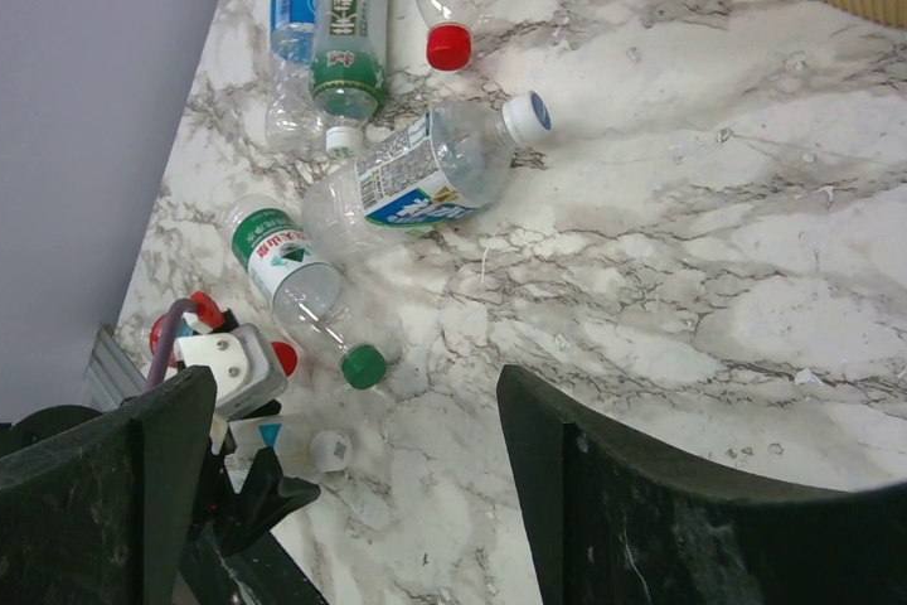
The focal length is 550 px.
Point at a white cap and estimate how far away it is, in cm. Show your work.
Position in the image: (524, 112)
Opposite edges: (516, 97), (537, 140)
Apparent size = sqrt((537 - 516)^2 + (140 - 97)^2) = 48 px
Physical size ≈ 2.9 cm
Distance from the camera = focal length * physical size / apparent size = 550 * 2.9 / 48 = 33.2 cm
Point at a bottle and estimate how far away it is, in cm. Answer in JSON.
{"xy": [427, 175], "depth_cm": 35.0}
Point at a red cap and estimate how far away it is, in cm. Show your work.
Position in the image: (450, 37)
Opposite edges: (427, 47), (471, 47)
Apparent size = 471 - 427 = 44 px
Physical size ≈ 3.1 cm
Distance from the camera = focal length * physical size / apparent size = 550 * 3.1 / 44 = 38.8 cm
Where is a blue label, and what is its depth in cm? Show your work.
Position in the image: (412, 211)
Opposite edges: (381, 207), (467, 207)
Apparent size = 467 - 381 = 86 px
Physical size ≈ 5.9 cm
Distance from the camera = focal length * physical size / apparent size = 550 * 5.9 / 86 = 37.7 cm
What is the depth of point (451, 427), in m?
0.387
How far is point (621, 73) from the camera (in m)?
0.338
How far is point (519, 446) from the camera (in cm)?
12.9
